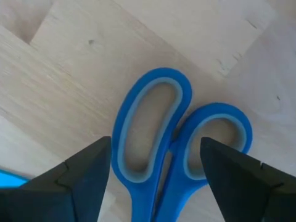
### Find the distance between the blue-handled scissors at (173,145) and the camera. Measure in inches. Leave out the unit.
4.7

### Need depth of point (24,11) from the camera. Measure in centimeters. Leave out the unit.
11.1

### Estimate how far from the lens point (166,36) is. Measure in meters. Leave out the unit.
0.113

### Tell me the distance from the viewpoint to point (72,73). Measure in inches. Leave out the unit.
4.6

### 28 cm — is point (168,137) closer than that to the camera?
yes

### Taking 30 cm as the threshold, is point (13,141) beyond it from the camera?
no

